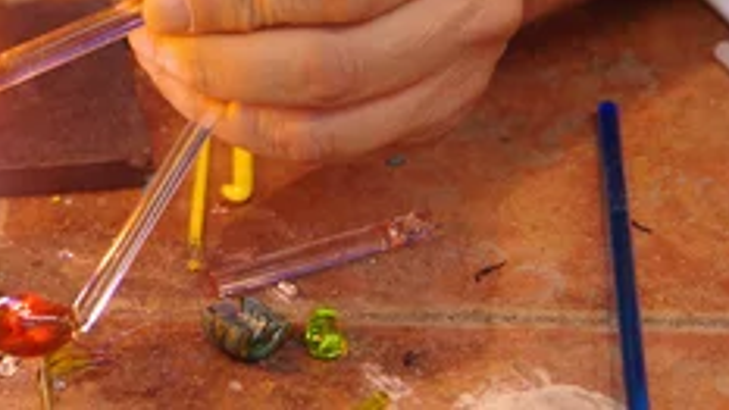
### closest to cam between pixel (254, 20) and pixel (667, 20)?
pixel (254, 20)

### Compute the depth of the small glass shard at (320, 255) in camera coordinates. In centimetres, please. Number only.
96.4

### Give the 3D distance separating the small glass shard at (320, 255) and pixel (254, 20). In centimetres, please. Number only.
9.0

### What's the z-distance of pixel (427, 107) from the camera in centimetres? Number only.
95.9

